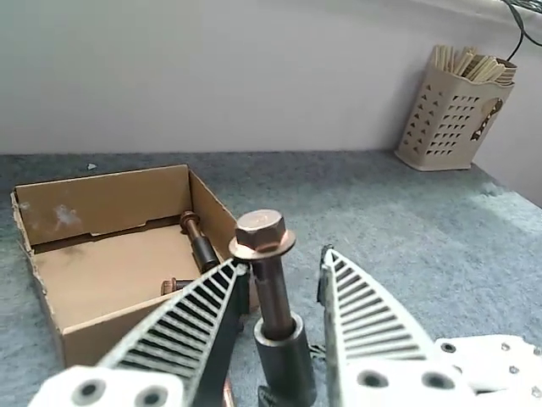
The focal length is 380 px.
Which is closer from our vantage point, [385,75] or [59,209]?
[59,209]

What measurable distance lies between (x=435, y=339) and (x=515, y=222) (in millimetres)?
323

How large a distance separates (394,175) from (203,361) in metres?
0.570

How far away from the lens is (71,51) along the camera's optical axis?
400 millimetres

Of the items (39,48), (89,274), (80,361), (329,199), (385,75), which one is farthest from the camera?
(385,75)

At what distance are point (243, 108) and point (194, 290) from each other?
44.0 centimetres

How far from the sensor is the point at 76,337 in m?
0.218

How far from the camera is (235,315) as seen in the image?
0.375ft

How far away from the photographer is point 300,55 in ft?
1.676

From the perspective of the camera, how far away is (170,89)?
46.5 cm

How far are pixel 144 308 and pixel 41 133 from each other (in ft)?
0.988

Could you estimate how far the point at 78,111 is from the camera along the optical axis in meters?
0.436

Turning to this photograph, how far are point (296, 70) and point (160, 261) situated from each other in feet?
1.060

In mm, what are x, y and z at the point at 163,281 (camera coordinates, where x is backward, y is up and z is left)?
(-324, -65, 92)

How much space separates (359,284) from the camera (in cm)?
10.7

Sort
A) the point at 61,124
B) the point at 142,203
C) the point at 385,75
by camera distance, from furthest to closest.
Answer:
1. the point at 385,75
2. the point at 61,124
3. the point at 142,203

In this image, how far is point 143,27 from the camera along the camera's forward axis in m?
0.415

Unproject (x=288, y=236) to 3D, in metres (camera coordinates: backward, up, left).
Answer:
(-0.123, -0.011, -0.006)

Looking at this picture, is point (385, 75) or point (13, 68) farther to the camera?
point (385, 75)

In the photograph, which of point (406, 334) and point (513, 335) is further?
point (513, 335)

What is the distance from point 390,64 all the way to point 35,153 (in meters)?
0.498

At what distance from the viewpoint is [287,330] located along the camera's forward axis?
13.1cm

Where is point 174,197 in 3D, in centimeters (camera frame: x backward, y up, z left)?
(-38.2, 0.6, 9.6)
